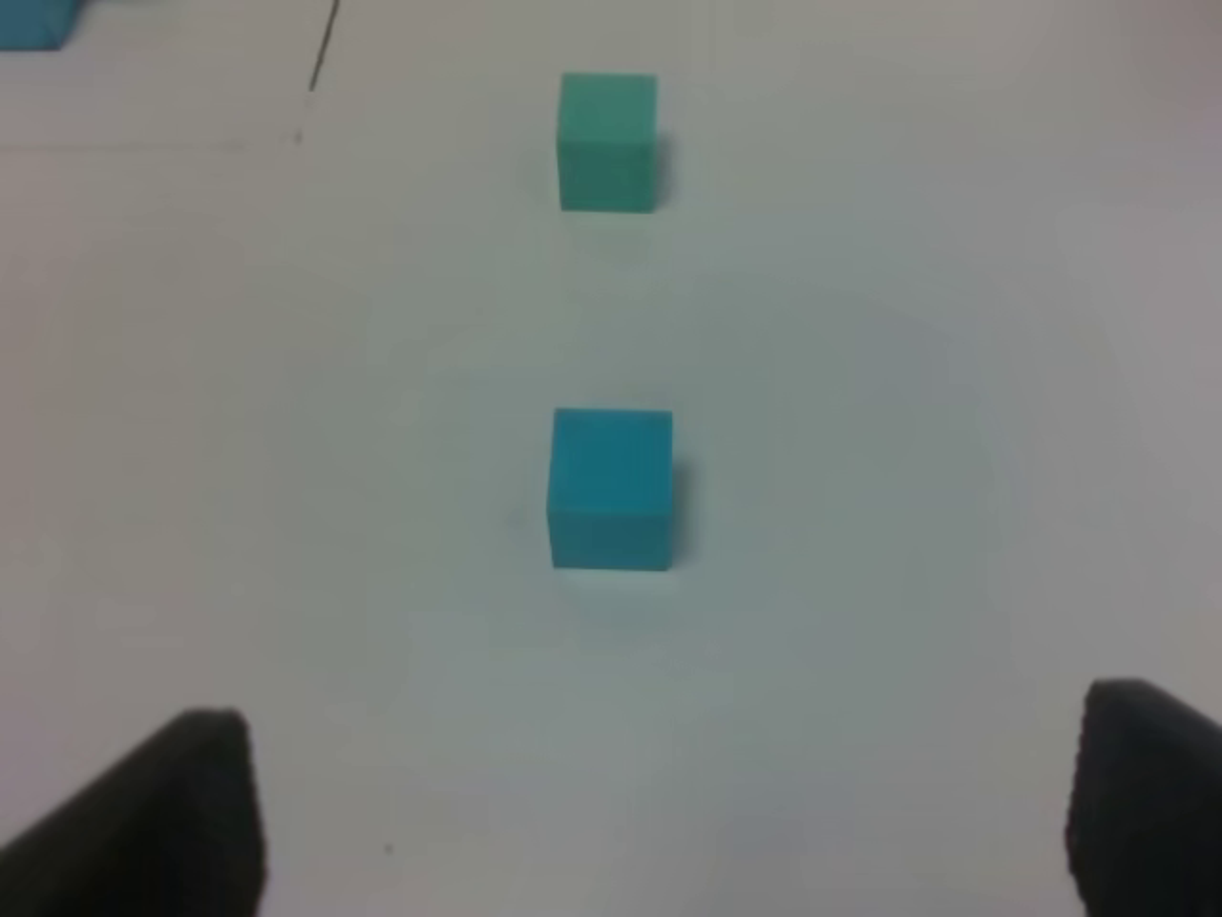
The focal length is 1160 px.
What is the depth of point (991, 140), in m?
0.54
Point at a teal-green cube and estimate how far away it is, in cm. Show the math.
Pixel: (608, 109)
Edge pixels: (608, 75), (608, 211)
Size in the image = 211 - 75 = 136 px
Physical size ≈ 5.6 cm
Depth = focal length × physical size / size in the image = 1160 × 5.6 / 136 = 47.8 cm
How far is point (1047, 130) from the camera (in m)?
0.54
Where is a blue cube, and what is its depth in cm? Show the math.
Pixel: (608, 488)
Edge pixels: (611, 411), (611, 568)
Size in the image = 568 - 411 = 157 px
Physical size ≈ 5.4 cm
Depth = focal length × physical size / size in the image = 1160 × 5.4 / 157 = 39.9 cm
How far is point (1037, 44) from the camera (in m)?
0.58
